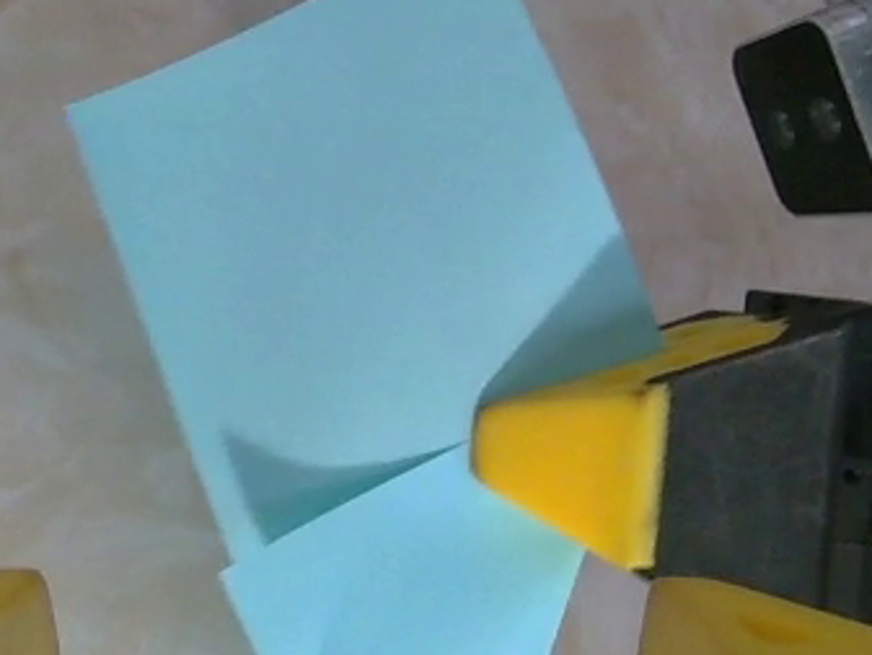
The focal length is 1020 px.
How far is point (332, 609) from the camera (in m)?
0.197
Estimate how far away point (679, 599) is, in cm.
8.6
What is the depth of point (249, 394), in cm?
20.8
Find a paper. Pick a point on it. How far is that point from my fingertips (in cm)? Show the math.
Where the fingertips would meet: at (348, 626), depth ≈ 9.4 cm
Paper: at (353, 200), depth ≈ 20.8 cm
Ahead = object depth − fingertip depth = 20.8 − 9.4 = 11.4 cm
Right of the fingertips ≈ 0.2 cm
Down from the fingertips ≈ -4.5 cm
Distance = √(ahead² + right² + down²) = √(11.4² + 0.2² + (-4.5)²) = 12.3 cm
